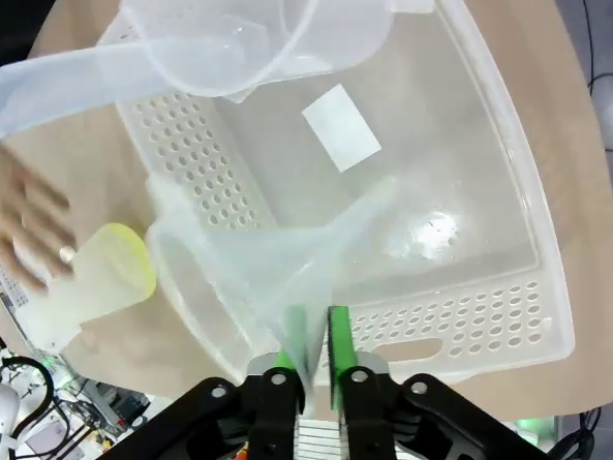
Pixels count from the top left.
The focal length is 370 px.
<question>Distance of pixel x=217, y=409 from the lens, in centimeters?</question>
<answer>Roughly 9.0 cm</answer>
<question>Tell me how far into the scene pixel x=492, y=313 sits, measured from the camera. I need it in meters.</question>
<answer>Roughly 0.213 m</answer>
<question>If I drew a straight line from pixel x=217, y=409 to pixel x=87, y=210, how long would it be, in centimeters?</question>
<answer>Roughly 46.1 cm</answer>
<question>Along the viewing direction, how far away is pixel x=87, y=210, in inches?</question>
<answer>Roughly 17.7 in</answer>
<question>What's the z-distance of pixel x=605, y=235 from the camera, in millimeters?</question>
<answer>Roughly 185 mm</answer>
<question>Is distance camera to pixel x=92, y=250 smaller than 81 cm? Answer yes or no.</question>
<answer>Yes</answer>
